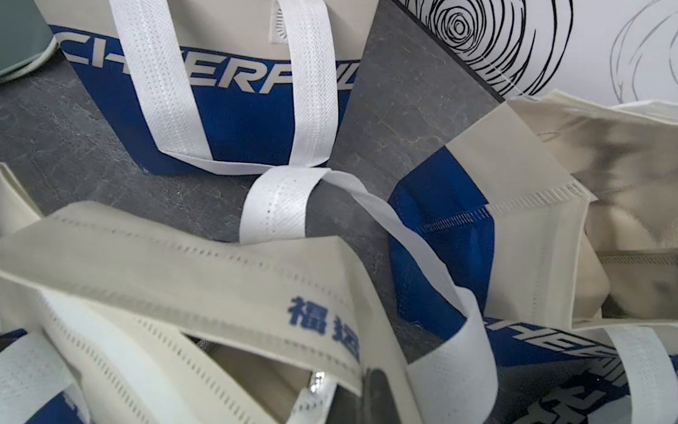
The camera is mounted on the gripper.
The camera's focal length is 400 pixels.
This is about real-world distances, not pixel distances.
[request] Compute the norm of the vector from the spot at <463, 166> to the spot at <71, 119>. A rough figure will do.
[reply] 396 mm
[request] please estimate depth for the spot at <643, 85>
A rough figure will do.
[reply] 452 mm
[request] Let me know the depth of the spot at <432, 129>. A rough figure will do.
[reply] 510 mm
